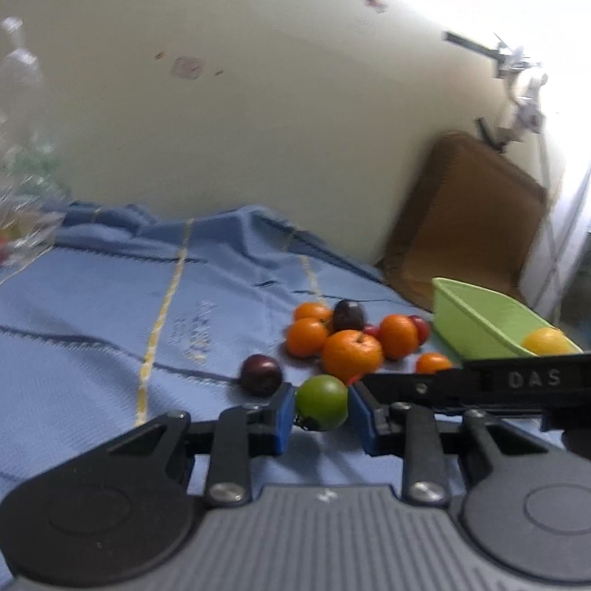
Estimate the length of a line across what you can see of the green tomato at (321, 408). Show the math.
Actual size ≈ 2.7 cm
Edges: (321, 375), (321, 430)
Apparent size = 430 - 375 = 55 px
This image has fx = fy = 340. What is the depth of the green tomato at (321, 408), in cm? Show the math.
Distance from the camera = focal length * actual size / apparent size = 340 * 2.7 / 55 = 16.7 cm
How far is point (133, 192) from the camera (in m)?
0.347
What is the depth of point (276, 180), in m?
0.410
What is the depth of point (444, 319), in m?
0.356
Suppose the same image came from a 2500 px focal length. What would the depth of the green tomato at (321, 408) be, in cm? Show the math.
Distance from the camera = focal length * actual size / apparent size = 2500 * 2.7 / 55 = 122.7 cm
